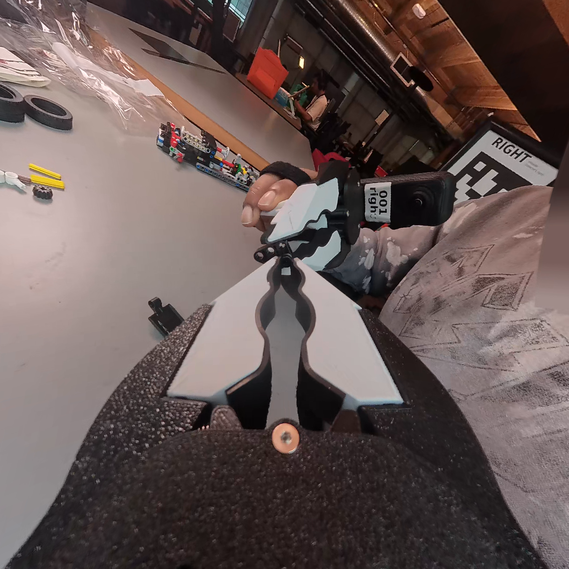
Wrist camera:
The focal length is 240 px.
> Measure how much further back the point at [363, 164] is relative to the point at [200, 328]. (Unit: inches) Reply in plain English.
It's 172.9 inches deeper.
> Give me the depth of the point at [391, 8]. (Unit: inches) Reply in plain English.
Looks like 177.1 inches.
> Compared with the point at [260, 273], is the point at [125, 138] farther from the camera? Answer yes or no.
Yes
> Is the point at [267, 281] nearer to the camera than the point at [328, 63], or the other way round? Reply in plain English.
Pretty sure it's the point at [267, 281].
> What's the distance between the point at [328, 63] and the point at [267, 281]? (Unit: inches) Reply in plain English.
That's roughly 253.7 inches.
